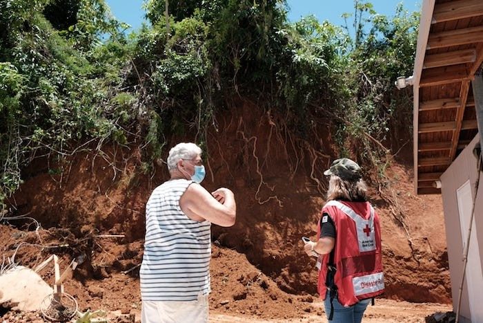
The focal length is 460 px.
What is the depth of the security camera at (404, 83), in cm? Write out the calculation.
Edges: (394, 82), (413, 82)
Real size ≈ 22.0 cm
Apparent size = 413 - 394 = 19 px
Depth = focal length * real size / apparent size = 460 * 22.0 / 19 = 532.6 cm
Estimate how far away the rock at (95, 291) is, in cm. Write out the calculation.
Edges: (87, 290), (104, 290)
Real size ≈ 31.1 cm
Apparent size = 104 - 87 = 17 px
Depth = focal length * real size / apparent size = 460 * 31.1 / 17 = 841.5 cm
